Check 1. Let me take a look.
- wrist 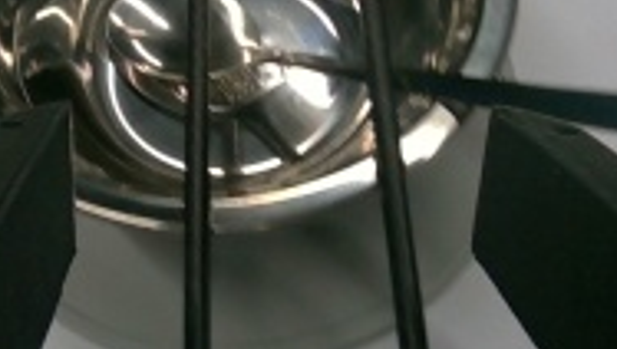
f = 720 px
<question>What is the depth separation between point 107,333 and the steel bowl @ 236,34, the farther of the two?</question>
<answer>approximately 3.2 centimeters</answer>
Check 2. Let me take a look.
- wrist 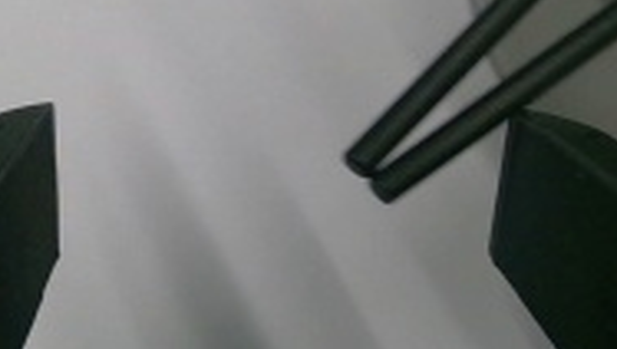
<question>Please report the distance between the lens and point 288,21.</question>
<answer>approximately 16.3 centimeters</answer>
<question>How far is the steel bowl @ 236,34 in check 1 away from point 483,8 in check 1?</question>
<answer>approximately 7.5 centimeters</answer>
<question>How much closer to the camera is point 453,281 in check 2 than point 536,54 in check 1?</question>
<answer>7.4 centimeters</answer>
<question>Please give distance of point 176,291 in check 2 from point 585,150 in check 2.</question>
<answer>approximately 8.4 centimeters</answer>
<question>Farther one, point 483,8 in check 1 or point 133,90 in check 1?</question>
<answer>point 133,90 in check 1</answer>
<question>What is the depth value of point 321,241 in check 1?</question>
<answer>approximately 18.7 centimeters</answer>
